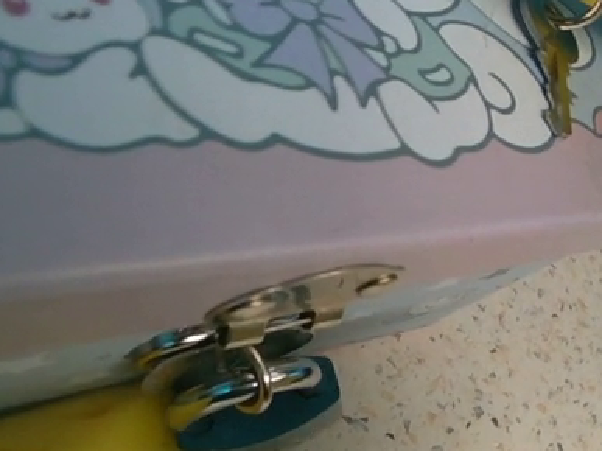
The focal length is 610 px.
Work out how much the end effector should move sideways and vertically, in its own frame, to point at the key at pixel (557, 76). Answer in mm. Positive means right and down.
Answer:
+25, -46
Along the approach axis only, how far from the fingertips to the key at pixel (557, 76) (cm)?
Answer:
2.4
